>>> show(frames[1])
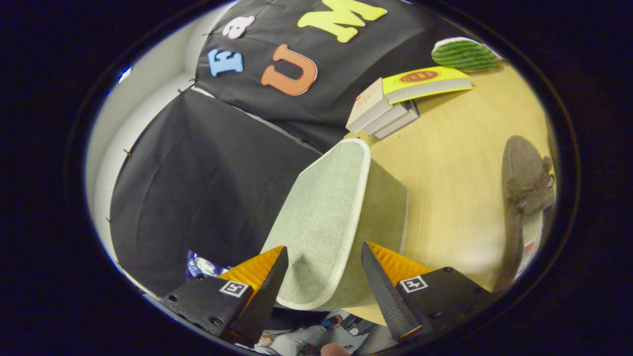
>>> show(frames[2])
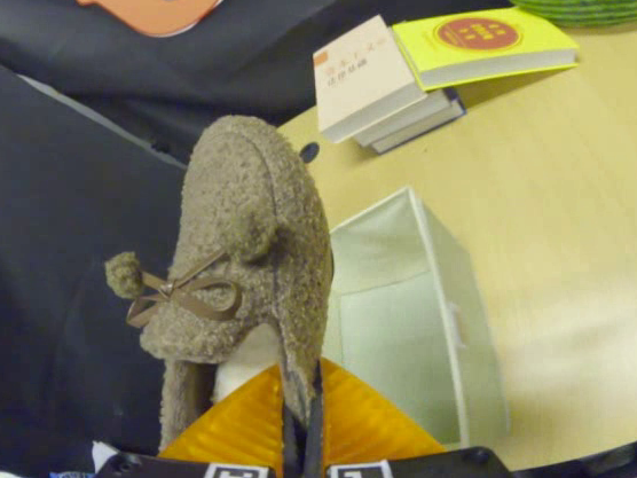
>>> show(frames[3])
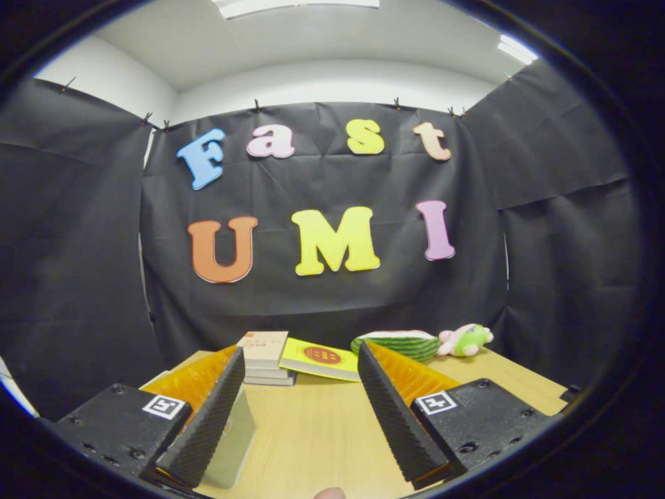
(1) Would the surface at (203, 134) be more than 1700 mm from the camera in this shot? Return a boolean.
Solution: False
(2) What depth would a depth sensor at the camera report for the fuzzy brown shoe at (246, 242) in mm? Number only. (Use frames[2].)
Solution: 130
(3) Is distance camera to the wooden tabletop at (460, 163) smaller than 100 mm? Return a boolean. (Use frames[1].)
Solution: False
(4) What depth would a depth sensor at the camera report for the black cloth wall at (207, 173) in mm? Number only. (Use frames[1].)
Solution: 805
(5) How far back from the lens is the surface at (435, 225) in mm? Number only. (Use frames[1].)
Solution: 193
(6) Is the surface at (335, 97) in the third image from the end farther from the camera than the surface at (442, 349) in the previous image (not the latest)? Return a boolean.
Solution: True
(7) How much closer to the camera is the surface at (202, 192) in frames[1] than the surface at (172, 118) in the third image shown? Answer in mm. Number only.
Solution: 249
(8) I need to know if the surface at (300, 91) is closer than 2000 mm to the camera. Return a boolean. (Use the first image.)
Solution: True
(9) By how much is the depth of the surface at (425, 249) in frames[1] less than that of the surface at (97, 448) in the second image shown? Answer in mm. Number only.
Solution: 486
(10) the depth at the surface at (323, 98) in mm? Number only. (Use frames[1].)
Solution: 714
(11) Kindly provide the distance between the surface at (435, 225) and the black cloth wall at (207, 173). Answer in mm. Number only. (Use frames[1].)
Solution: 1068
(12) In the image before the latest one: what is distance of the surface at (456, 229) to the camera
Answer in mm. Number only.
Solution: 450
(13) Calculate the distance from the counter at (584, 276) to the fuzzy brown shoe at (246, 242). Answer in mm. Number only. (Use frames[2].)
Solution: 360
